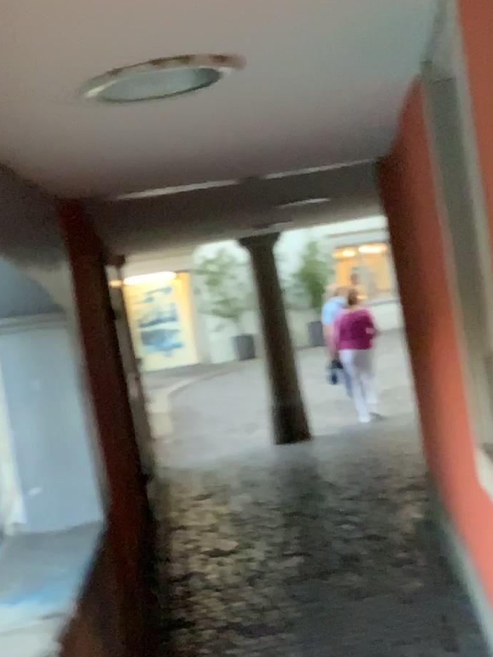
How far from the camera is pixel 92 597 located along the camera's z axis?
12.7 ft

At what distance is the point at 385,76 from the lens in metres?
3.37

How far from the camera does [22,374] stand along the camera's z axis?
461 centimetres

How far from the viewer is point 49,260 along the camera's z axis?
446 centimetres

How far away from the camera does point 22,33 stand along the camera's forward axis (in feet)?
7.12

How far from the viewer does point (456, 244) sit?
3047mm

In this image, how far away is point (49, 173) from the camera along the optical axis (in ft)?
13.7

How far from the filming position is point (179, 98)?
3.17 metres
